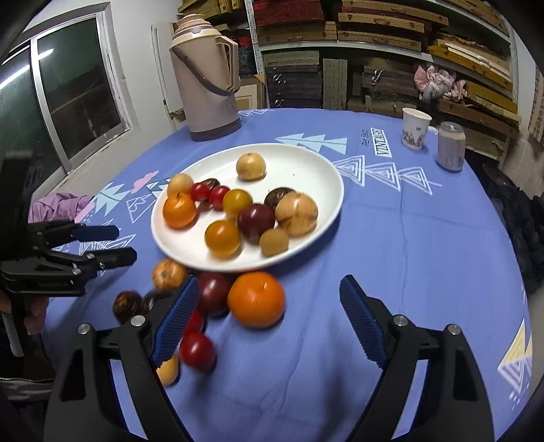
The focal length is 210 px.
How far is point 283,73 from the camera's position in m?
1.170

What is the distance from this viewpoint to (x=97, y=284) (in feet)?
0.708

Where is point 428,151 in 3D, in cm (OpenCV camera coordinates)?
(37.2, -17.0, 36.1)

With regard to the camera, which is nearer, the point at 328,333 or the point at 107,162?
the point at 328,333

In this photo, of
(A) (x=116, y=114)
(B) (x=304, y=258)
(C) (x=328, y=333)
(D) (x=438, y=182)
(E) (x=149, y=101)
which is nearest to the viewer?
(C) (x=328, y=333)

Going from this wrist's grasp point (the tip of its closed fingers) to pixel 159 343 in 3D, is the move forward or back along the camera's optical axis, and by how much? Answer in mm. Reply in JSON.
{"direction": "back", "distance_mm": 67}

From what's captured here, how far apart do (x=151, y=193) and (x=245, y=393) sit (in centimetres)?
37.7

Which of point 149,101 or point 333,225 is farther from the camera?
point 149,101

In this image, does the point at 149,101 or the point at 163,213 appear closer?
the point at 163,213

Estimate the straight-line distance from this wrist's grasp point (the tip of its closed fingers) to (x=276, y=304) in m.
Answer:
0.035

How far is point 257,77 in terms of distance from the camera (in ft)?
3.886

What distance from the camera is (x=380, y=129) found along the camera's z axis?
457mm

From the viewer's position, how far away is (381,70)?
89.0cm

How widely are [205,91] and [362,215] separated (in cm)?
46.9

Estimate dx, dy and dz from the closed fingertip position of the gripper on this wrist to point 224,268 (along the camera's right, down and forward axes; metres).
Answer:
(-0.040, 0.002, 0.048)

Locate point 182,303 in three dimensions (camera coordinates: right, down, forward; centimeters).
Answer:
(-4.2, 3.8, 8.9)

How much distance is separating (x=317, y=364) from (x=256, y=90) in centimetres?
150.5

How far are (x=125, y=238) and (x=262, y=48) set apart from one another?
4.789ft

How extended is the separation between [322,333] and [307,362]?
0.030m

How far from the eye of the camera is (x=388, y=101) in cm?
99.4

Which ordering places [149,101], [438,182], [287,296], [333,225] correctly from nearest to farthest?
[287,296] → [333,225] → [438,182] → [149,101]

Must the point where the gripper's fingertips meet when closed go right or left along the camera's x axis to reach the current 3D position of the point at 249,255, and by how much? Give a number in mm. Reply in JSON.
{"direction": "left", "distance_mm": 22}

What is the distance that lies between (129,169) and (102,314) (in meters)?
0.434

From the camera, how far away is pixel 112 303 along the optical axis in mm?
195

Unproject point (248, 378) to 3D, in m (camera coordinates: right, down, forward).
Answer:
(-0.016, 0.125, 0.135)

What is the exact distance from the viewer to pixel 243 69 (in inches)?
49.00

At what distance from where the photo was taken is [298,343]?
15.4 centimetres
